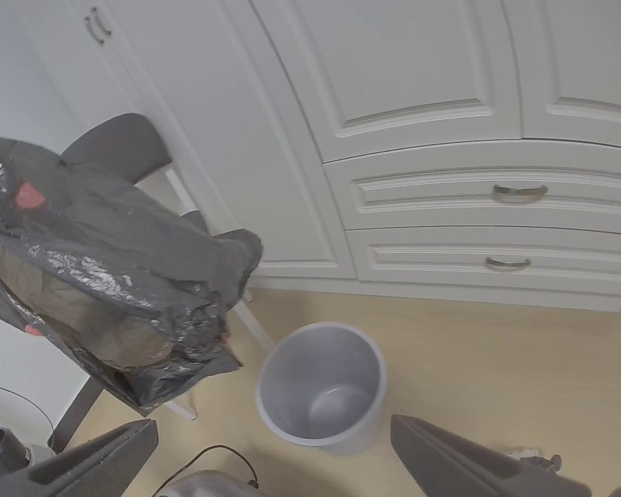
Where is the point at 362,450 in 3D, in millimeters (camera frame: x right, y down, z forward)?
(131, 425, 440)

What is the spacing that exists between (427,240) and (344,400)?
1.423 ft

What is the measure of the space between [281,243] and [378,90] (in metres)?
0.496

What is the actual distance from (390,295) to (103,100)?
110.8cm

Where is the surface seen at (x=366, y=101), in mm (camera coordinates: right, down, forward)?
(111, -277, 456)

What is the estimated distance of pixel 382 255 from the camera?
26.86 inches

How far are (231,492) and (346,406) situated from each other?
0.352 m

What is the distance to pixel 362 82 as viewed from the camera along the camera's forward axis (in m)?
0.436

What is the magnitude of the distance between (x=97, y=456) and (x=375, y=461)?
583 mm

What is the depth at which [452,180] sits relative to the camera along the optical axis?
490 millimetres

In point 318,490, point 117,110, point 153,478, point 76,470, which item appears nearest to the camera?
point 76,470

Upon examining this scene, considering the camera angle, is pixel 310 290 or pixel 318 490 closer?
pixel 318 490

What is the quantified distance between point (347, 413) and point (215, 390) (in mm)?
427

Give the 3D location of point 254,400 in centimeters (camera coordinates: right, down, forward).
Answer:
(-14.9, 42.7, 62.0)

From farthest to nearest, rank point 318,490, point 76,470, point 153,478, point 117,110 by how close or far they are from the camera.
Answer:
point 117,110 → point 153,478 → point 318,490 → point 76,470

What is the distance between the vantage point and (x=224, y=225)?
826mm

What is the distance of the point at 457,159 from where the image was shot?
1.510ft

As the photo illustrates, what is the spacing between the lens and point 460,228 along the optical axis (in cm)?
54.6

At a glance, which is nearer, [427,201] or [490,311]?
[427,201]

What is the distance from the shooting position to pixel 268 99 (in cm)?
50.8

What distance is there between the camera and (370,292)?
2.618 ft

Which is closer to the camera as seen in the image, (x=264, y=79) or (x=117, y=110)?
(x=264, y=79)

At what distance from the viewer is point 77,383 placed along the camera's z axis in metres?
0.697
